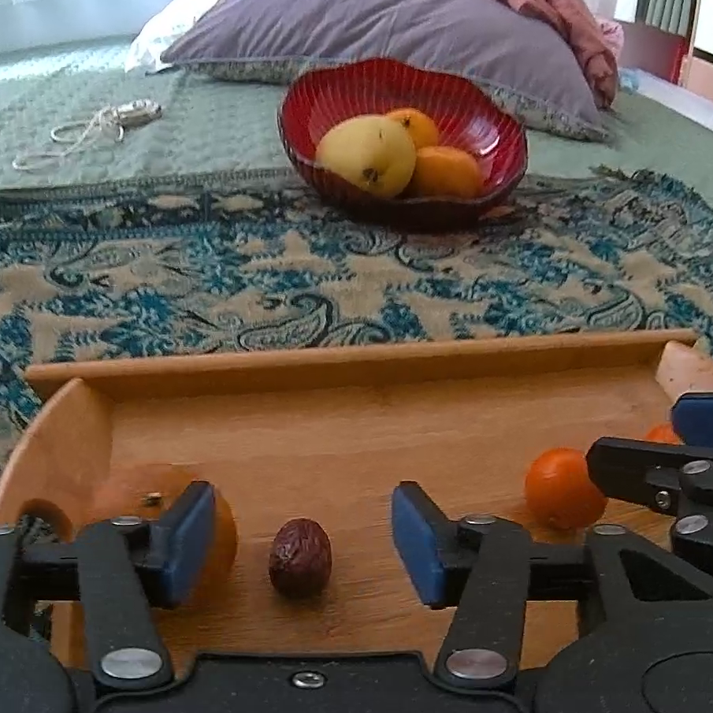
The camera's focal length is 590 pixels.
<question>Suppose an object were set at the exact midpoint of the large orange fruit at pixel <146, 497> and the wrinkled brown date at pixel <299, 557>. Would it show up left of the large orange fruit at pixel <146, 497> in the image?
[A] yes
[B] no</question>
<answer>B</answer>
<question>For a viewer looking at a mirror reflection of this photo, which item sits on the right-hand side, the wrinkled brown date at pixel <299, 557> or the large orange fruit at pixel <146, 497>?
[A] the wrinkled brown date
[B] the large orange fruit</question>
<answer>B</answer>
